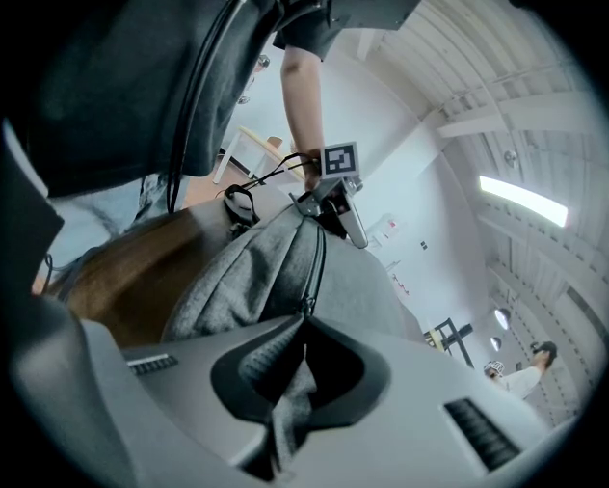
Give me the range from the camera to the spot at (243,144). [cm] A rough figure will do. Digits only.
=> 243
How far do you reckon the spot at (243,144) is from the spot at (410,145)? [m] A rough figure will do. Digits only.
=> 3.02
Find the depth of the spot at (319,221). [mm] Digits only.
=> 328
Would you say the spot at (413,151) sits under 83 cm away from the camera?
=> No
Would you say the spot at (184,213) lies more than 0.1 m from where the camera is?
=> Yes
